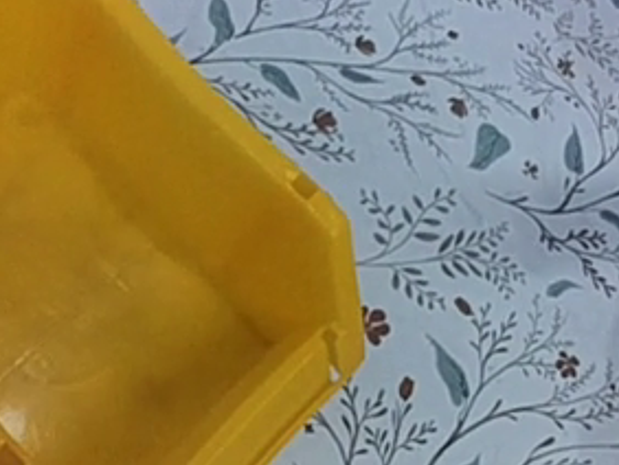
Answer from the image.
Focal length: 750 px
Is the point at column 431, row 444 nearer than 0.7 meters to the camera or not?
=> yes
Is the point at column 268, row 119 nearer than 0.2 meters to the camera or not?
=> no
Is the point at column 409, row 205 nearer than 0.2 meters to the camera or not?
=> no
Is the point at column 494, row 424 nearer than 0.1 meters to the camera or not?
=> no
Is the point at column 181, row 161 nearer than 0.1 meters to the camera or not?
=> no
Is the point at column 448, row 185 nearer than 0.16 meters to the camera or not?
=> no
